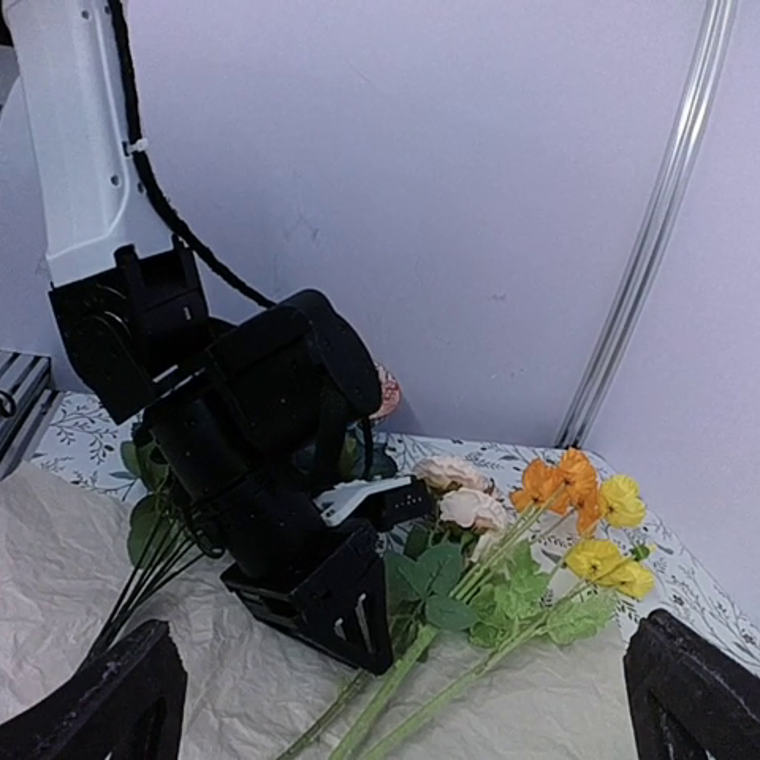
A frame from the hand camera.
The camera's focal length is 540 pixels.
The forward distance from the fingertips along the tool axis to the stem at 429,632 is 17.4 cm.
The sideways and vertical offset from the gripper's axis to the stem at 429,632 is 2.1 cm to the right and 21.8 cm down.
